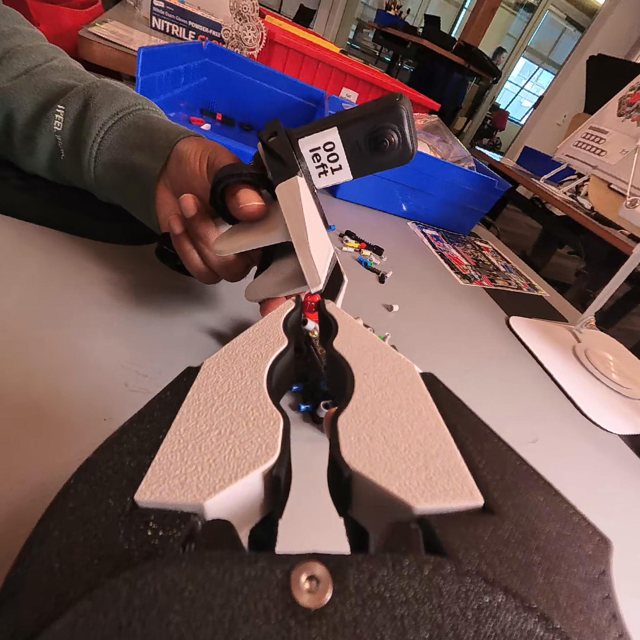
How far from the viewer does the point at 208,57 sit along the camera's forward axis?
60.7 centimetres

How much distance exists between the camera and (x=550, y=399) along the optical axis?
35.5cm

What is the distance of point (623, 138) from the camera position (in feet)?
1.38

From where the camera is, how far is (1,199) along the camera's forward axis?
0.27 meters

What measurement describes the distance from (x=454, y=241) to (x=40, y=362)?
0.59m

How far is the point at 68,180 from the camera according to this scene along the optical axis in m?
0.28

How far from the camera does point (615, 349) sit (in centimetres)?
49.6

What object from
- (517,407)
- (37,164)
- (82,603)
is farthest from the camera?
(517,407)

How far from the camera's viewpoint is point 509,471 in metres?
0.07

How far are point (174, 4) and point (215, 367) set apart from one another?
108.4 cm

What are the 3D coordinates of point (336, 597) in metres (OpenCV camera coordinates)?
(0.002, 0.038, 0.047)

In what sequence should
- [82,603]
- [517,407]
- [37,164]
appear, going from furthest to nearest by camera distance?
[517,407], [37,164], [82,603]

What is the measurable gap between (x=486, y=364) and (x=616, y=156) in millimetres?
290

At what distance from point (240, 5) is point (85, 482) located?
2.704 ft

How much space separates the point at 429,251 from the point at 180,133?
0.39 m

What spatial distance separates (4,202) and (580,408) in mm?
535

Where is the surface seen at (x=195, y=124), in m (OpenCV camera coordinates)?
(-0.188, -0.293, 0.551)

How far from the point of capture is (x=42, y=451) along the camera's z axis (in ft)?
0.53

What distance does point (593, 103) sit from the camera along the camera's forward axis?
1.70 metres

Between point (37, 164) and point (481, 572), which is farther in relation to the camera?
point (37, 164)

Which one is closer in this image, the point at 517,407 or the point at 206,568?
the point at 206,568

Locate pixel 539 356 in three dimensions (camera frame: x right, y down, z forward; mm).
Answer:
(248, 43, 407)
